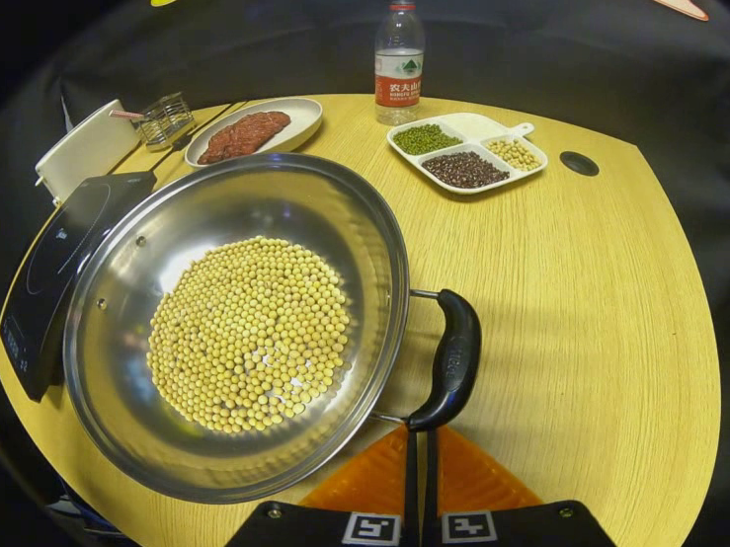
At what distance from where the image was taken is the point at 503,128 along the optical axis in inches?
13.87

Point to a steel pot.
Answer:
(179, 429)

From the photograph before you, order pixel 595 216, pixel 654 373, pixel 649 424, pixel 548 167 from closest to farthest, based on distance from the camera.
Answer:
pixel 649 424 → pixel 654 373 → pixel 595 216 → pixel 548 167

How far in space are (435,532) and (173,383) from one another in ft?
0.72

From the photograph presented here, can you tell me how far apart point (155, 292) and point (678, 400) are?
1.529 feet

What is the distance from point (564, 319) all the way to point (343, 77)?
1.881 feet

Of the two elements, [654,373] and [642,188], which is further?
[642,188]

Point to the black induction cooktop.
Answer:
(56, 267)

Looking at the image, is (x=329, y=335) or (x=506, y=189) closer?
(x=329, y=335)

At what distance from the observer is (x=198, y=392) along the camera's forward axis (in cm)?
19.2

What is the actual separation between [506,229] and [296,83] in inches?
21.17

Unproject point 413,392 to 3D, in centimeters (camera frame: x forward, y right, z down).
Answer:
(19.0, 3.0, 8.7)

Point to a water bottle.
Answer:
(398, 63)

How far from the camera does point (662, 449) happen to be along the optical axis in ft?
0.39

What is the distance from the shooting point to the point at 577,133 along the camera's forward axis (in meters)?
0.38

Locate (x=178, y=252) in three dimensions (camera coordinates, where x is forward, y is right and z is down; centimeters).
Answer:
(26.2, -17.8, -2.6)

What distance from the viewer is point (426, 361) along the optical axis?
0.663ft

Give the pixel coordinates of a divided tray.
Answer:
[465,151]

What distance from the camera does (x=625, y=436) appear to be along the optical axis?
13.7cm

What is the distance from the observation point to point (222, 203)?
26.2 cm

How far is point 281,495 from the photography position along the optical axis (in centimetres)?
15.2
